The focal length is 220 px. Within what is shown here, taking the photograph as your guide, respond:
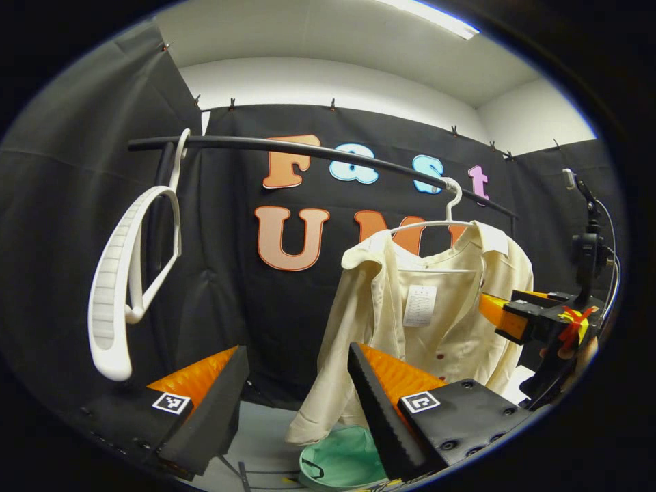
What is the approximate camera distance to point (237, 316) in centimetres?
103.5

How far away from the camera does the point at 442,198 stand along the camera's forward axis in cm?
107.7

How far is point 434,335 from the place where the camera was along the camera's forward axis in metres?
0.387

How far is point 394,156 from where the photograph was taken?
1.066m

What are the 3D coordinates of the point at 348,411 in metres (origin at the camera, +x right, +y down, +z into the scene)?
(0.073, 0.480, 0.406)

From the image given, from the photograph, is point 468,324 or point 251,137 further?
point 251,137

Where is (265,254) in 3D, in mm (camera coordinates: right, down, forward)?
(-300, 47, 1019)

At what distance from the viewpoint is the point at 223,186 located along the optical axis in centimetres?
99.5

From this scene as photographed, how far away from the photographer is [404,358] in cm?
39.9

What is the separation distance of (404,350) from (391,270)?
0.672 feet

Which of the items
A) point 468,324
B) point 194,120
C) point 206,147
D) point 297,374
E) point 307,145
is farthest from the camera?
point 297,374

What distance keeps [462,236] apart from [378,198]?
0.709 metres

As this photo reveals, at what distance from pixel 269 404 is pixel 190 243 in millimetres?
1270

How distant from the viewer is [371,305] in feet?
1.254

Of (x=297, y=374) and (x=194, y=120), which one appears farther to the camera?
(x=297, y=374)

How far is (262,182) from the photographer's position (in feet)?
3.260

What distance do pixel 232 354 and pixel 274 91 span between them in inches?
60.05
